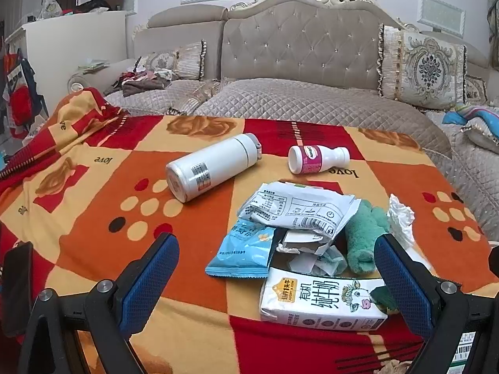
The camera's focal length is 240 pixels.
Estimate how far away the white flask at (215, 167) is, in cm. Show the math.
Actual span ≈ 6.1 cm
Opposite edges: (205, 147), (223, 182)
Span in pixels = √((223 − 205)² + (182 − 147)²) = 39 px
Depth = focal length × actual span ÷ span in pixels = 240 × 6.1 ÷ 39 = 37.5 cm
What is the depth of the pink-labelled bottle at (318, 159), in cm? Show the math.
Actual span ≈ 4.7 cm
Opposite edges: (318, 145), (319, 172)
Span in pixels = √((319 − 318)² + (172 − 145)²) = 27 px
Depth = focal length × actual span ÷ span in pixels = 240 × 4.7 ÷ 27 = 41.8 cm
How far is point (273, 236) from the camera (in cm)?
23.5
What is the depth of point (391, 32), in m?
1.24
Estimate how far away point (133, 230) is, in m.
0.29
